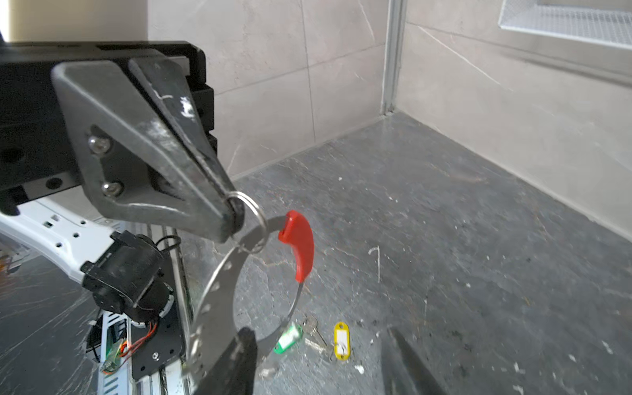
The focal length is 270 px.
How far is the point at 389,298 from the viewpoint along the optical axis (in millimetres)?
438

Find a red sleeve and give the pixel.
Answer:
[301, 243]

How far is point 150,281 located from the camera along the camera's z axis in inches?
15.34

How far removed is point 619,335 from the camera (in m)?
0.372

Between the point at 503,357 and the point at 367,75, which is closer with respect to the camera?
the point at 503,357

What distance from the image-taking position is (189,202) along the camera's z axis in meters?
0.102

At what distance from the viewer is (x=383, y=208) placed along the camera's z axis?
0.570 m

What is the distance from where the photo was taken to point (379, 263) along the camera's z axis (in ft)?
1.584

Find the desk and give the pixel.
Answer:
[491, 257]

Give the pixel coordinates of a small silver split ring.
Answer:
(249, 205)

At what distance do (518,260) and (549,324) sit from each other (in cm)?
10.1

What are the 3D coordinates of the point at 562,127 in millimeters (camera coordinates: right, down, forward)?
(479, -128, 509)

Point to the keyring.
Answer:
(219, 282)

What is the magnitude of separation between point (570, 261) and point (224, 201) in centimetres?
58.8

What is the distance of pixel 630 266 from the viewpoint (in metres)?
0.434

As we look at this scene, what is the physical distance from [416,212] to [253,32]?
0.519 metres

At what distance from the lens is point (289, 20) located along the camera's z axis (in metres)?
0.618

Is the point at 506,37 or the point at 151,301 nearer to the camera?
the point at 151,301

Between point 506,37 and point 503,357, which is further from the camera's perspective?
point 506,37

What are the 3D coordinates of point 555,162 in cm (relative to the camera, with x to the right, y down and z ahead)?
(49.2, -6.9, 54.2)

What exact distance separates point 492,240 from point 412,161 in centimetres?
25.2
